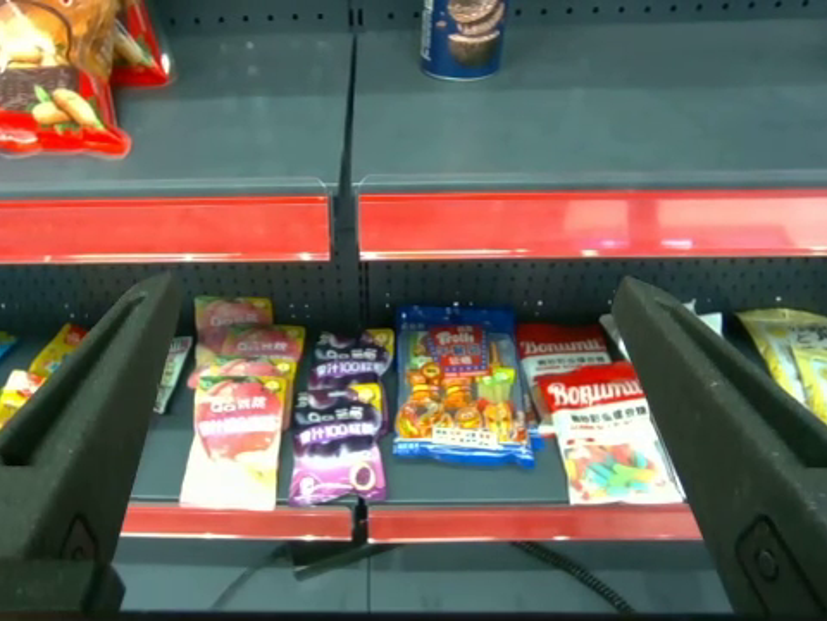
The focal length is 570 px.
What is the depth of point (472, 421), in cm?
66.1
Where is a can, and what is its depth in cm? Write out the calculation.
Location: (467, 50)
Edges: (422, 40), (502, 40)
Size in the image = 502 - 422 = 80 px
Real size: about 6.2 cm
Distance = focal length * real size / size in the image = 570 * 6.2 / 80 = 44.2 cm
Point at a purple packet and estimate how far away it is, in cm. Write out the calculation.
Location: (336, 414)
Edges: (295, 445), (376, 443)
Size in the image = sqrt((376 - 295)^2 + (445 - 443)^2) = 81 px
Real size: about 9.5 cm
Distance = focal length * real size / size in the image = 570 * 9.5 / 81 = 66.9 cm
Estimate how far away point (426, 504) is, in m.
0.62
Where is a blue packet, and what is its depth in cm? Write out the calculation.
Location: (464, 397)
Edges: (400, 384), (521, 388)
Size in the image = sqrt((521 - 400)^2 + (388 - 384)^2) = 121 px
Real size: about 14.7 cm
Distance = focal length * real size / size in the image = 570 * 14.7 / 121 = 69.2 cm
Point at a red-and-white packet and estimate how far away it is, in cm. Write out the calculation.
Location: (617, 463)
Edges: (590, 366), (628, 503)
Size in the image = sqrt((628 - 590)^2 + (503 - 366)^2) = 142 px
Real size: about 16.5 cm
Distance = focal length * real size / size in the image = 570 * 16.5 / 142 = 66.2 cm
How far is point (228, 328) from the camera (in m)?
0.80
